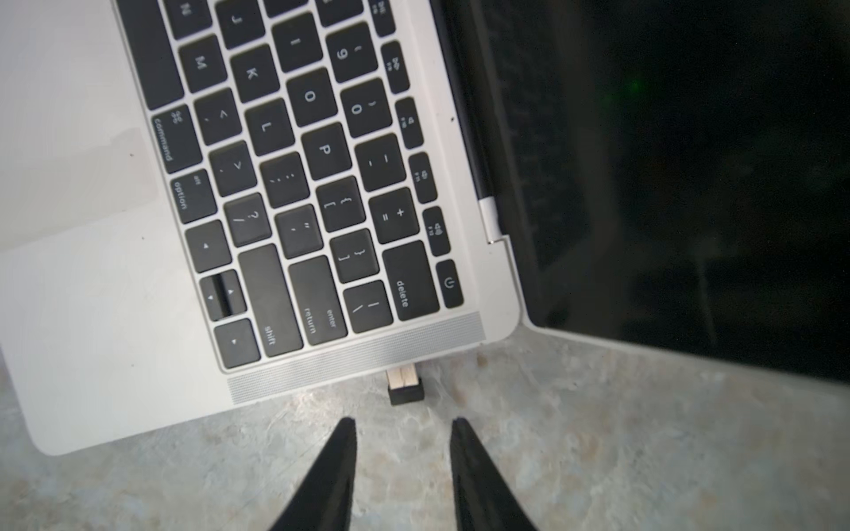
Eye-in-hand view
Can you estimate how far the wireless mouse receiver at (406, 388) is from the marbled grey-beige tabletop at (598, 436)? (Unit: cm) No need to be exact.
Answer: 8 cm.
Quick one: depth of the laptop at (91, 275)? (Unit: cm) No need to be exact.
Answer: 12 cm.
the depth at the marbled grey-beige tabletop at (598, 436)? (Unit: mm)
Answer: 125 mm.
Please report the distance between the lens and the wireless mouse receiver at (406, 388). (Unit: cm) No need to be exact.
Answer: 12 cm.
